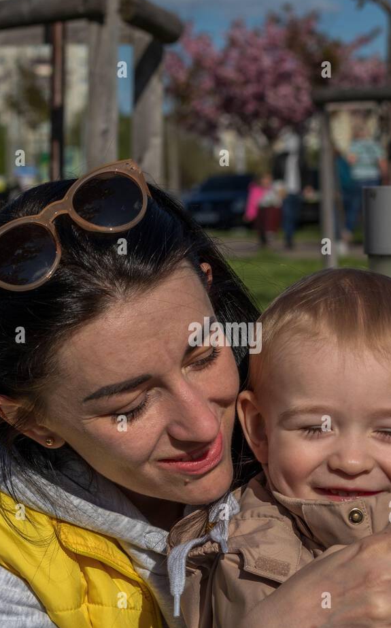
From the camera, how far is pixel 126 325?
1764mm

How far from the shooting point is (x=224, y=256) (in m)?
2.19

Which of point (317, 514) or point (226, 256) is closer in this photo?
point (317, 514)

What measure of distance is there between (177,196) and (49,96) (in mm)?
2707

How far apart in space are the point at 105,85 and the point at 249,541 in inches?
99.7

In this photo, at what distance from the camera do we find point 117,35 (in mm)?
3896

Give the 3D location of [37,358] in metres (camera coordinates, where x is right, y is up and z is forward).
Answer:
(-0.26, -0.07, 1.78)

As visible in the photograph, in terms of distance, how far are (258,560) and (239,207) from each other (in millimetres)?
26070

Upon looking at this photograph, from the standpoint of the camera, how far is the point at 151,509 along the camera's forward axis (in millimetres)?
1976

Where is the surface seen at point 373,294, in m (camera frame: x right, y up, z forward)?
(0.32, 0.03, 1.92)

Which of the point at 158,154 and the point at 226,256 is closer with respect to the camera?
the point at 226,256

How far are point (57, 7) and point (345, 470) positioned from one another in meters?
2.70

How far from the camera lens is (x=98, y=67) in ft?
12.9

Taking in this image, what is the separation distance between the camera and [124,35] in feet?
14.3

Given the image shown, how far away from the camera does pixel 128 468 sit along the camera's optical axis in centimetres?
178

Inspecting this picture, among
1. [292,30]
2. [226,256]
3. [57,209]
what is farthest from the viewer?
[292,30]

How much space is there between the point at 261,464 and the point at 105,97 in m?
2.24

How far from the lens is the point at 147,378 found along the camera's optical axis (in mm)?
1761

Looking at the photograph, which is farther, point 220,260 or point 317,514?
point 220,260

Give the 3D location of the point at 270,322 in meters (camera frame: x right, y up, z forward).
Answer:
(0.13, -0.02, 1.96)

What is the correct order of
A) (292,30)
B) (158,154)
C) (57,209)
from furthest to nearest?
(292,30) > (158,154) > (57,209)

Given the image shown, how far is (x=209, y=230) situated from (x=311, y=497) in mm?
703

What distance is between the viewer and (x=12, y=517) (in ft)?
5.85
